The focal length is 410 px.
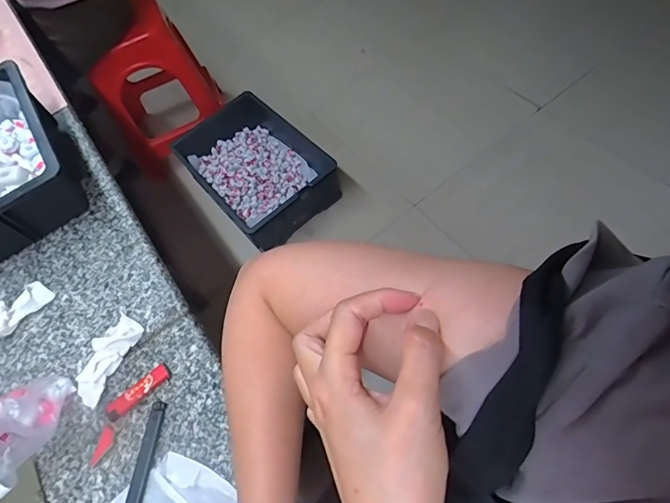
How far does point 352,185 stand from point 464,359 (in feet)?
4.872

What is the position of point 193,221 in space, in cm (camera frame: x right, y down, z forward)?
(-55.7, -12.0, 162.9)

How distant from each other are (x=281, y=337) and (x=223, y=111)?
153.6cm

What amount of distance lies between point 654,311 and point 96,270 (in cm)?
61.4

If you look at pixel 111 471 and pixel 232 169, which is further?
pixel 232 169

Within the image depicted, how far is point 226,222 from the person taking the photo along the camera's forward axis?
159.2 centimetres

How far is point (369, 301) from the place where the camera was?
8.24 inches

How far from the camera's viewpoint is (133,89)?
1.930 m

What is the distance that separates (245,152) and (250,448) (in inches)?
57.57

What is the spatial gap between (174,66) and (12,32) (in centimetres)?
58.2

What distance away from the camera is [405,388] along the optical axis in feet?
0.580

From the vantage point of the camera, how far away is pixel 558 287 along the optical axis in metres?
0.181

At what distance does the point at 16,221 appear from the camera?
22.22 inches

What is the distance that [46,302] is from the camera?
1.832 ft

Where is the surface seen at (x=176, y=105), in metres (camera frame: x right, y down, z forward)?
(-0.787, -0.725, 2.055)

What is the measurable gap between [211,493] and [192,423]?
7.2 cm

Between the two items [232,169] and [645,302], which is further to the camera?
[232,169]

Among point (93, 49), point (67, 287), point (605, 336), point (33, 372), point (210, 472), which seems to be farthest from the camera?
point (93, 49)

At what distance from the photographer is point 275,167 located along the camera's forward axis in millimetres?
1596

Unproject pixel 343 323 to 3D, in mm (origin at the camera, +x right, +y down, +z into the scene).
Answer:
(4, 35, 202)

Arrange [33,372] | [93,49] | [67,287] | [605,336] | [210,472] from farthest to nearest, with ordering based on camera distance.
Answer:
1. [93,49]
2. [67,287]
3. [33,372]
4. [210,472]
5. [605,336]

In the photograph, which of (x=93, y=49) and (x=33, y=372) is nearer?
(x=33, y=372)

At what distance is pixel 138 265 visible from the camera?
0.562 meters
